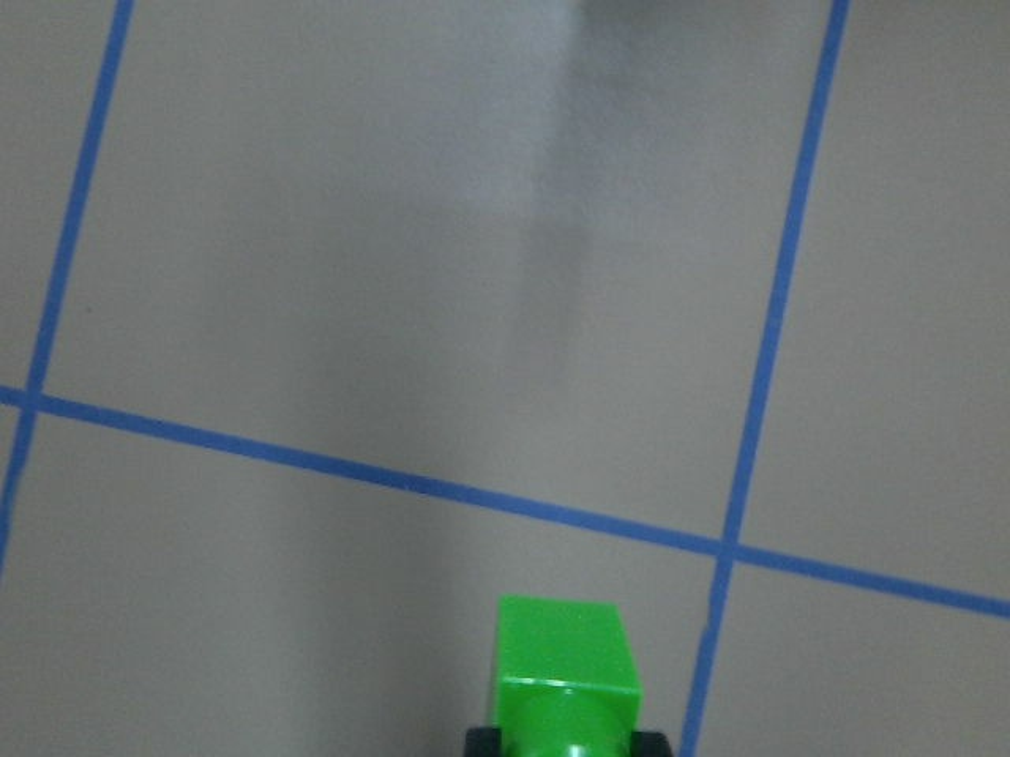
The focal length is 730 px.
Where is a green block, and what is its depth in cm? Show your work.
Pixel: (565, 678)
Edges: (496, 675), (640, 683)
Apparent size = √((640 − 496)² + (683 − 675)²) = 144 px
True size ≈ 3.0 cm
Distance from the camera = focal length × true size / apparent size = 730 × 3.0 / 144 = 15.2 cm
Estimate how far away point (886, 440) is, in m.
0.417
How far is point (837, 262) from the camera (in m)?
0.419
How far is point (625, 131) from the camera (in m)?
0.418
